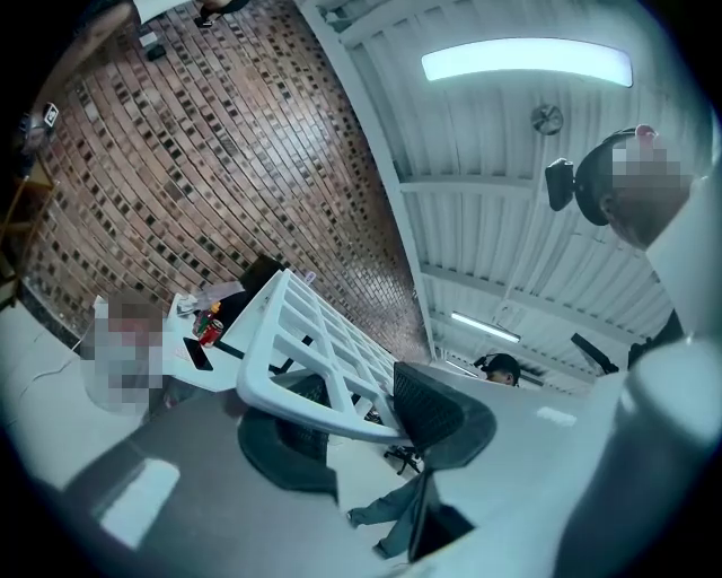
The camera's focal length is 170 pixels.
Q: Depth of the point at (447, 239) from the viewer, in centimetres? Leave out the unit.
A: 216
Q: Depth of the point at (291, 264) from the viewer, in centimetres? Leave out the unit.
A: 111
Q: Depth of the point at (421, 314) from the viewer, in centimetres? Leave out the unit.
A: 344
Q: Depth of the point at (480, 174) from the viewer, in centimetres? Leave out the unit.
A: 125
